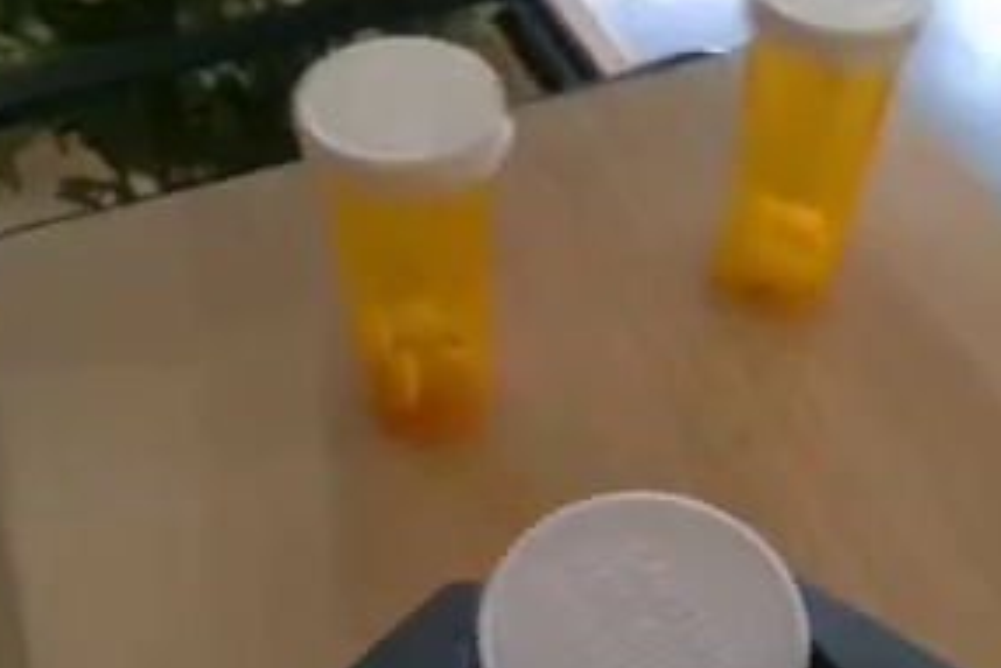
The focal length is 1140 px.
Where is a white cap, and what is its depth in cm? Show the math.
Pixel: (645, 641)
Edge pixels: (481, 657), (810, 657)
Size in the image = 810 - 481 = 329 px
True size ~ 2.6 cm
Depth = focal length * true size / size in the image = 1140 * 2.6 / 329 = 9.0 cm
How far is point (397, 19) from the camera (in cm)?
22.0
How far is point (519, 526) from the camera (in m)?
0.181
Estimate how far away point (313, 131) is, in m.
0.148
